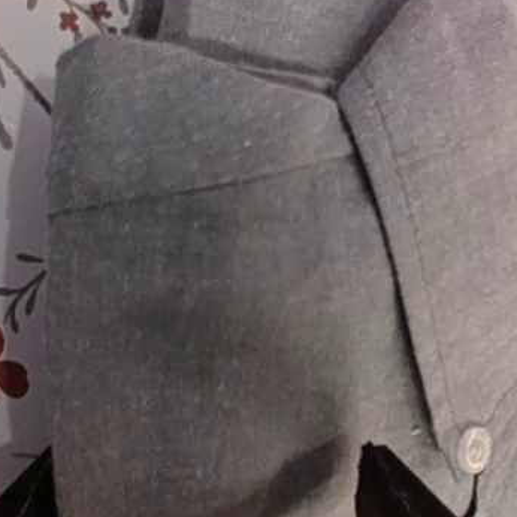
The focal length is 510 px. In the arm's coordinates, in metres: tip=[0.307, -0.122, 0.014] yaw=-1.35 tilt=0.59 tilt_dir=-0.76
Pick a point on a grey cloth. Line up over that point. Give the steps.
Grey cloth: pixel (316, 238)
Where the gripper would land: (215, 471)
Gap right in the picture ≈ 0.023 m
Gap up in the picture ≈ 0.046 m
Picture right, in the arm's axes = (cos(yaw), sin(yaw)) = (cos(-1.35), sin(-1.35)) = (0.219, -0.976)
Picture up, in the arm's axes = (-sin(yaw), cos(yaw)) = (0.976, 0.219)
Move = gap right × picture right + gap up × picture up = 0.023 × (0.219, -0.976) + 0.046 × (0.976, 0.219) = (0.050, -0.012) m
Target = tip + move = (0.307, -0.122) + (0.050, -0.012) = (0.357, -0.134) m
Length of the move = √(0.050² + (-0.012)²) = 0.051 m
Lined up already (within 0.02 m)? 0.051 ≥ 0.02, so no
